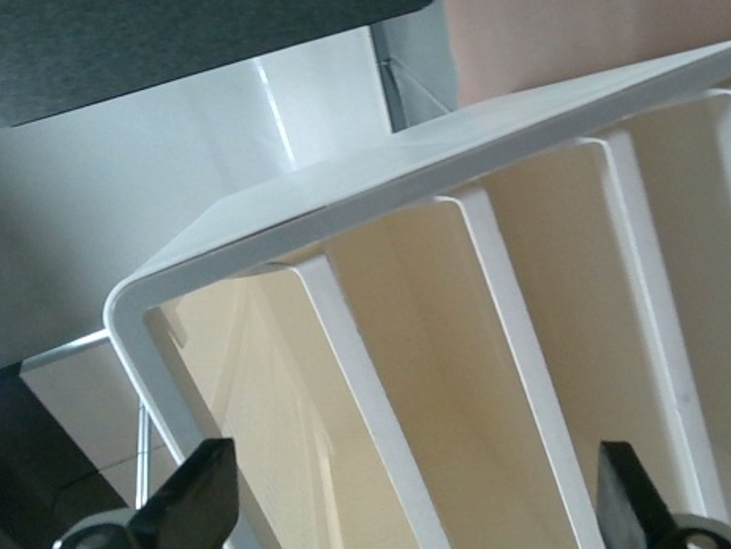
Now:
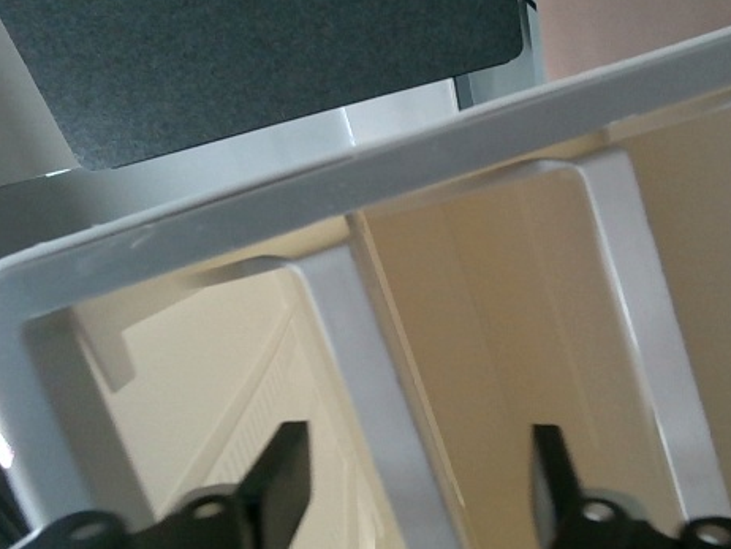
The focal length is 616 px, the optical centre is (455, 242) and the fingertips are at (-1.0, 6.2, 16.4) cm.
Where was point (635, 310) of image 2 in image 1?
[498, 294]
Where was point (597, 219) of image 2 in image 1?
[470, 232]
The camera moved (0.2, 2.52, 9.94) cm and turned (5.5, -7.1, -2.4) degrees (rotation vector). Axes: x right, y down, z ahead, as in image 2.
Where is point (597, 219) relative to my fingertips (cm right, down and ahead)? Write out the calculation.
In image 1: (470, 232)
Lens distortion: small
Without the rotation = (470, 232) rotated by (-5.5, 7.1, 2.4) degrees = (546, 294)
Parallax in y = 294 - 219 = 75 px
Pixels from centre = 294 - 242 = 52 px
Depth = (focal length × move down - pixels from centre × move ahead) / parallax = (616 × 2.52 - 52 × 9.94) / 75 = (1552.32 - 516.88) / 75 = 1035.44 / 75 = 13.8 cm
Right of the camera = (x - centre x) × depth / focal length = (597 - 455) × 13.8 / 616 = 3.2 cm
Down from the camera = (y - centre y) × depth / focal length = (219 - 242) × 13.8 / 616 = -0.5 cm
From the fingertips = (right, down, depth) - fingertips = (3.2, -0.5, 13.8) - (-1.0, 6.2, 16.4) = (4.2, -6.7, -2.6) cm
Would the fingertips close on that exact spot? no
